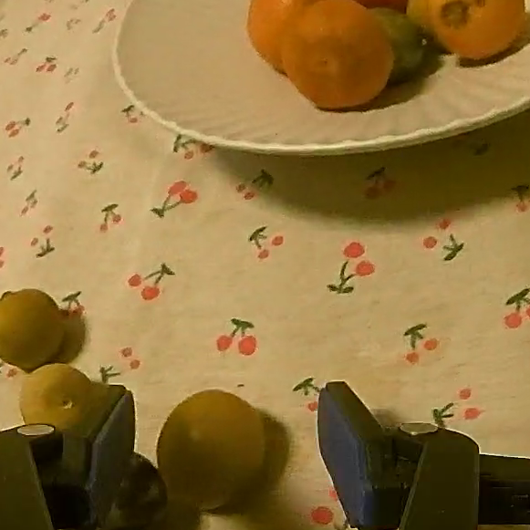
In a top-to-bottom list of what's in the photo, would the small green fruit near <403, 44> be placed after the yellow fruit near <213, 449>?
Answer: no
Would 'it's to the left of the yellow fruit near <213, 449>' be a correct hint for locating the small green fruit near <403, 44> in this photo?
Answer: no
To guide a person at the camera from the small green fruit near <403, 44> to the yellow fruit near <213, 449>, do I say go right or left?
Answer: left
